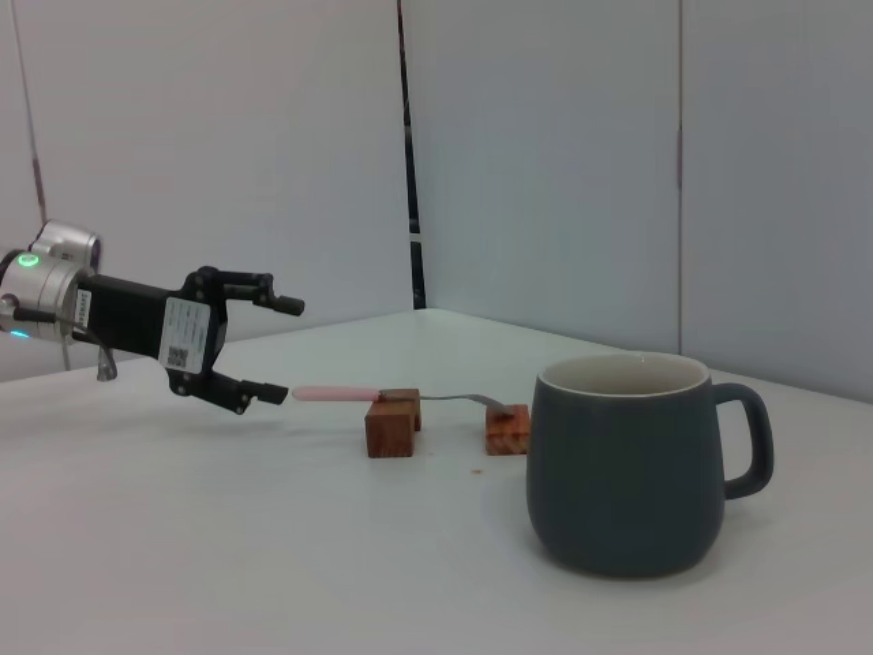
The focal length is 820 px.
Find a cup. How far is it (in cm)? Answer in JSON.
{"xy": [629, 490], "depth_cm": 36.4}
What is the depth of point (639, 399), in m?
0.36
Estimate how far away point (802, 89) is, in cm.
59.8
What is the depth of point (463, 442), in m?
0.56
